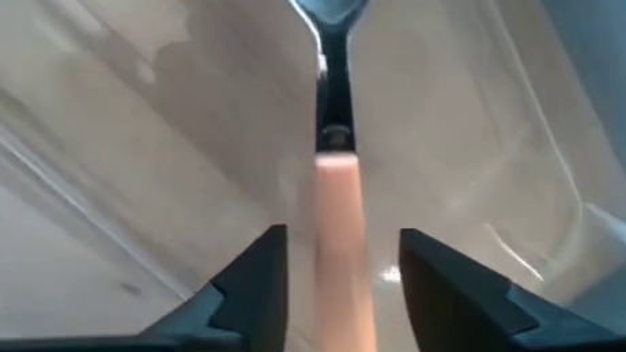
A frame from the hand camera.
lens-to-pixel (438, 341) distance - 3.2 inches.
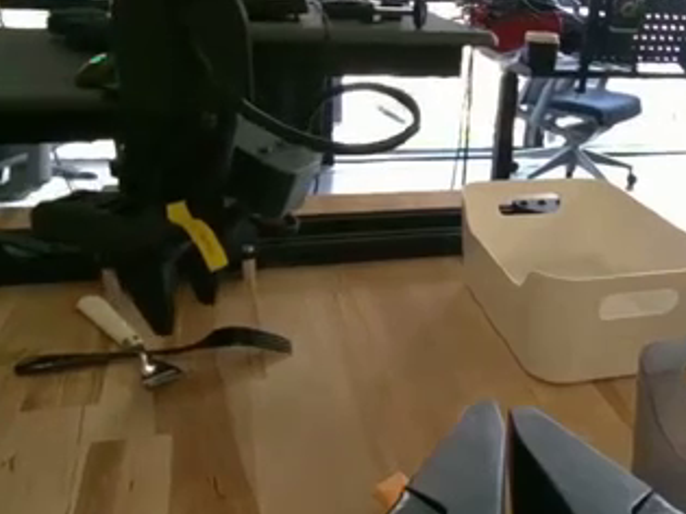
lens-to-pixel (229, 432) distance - 16.4 inches.
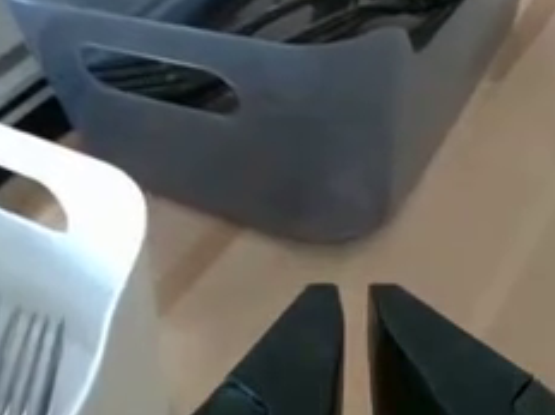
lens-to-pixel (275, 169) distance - 9.3 inches.
